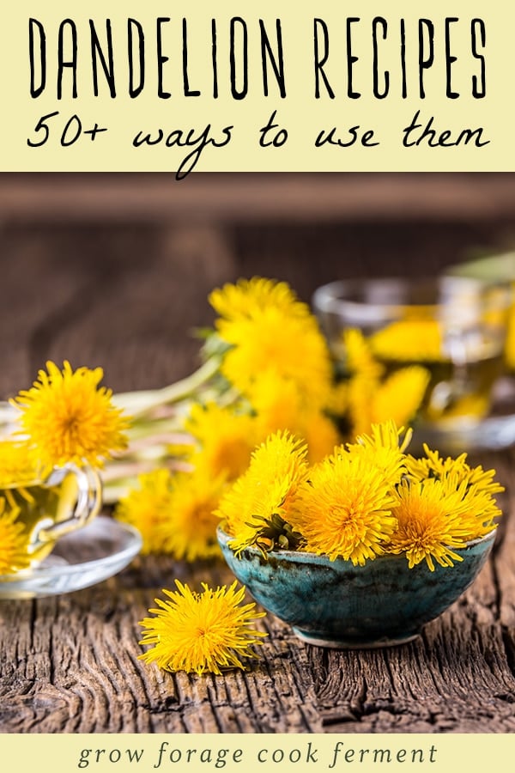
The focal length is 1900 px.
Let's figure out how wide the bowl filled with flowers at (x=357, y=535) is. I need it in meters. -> 0.101 m.
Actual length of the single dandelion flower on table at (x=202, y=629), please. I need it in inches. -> 1.8 in.
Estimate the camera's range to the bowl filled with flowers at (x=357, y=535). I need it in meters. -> 0.679 m.
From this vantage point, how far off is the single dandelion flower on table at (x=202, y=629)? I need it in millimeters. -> 705 mm.
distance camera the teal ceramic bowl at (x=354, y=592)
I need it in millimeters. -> 697 mm.
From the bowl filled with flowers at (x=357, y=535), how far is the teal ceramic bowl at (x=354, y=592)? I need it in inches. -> 1.1 in.
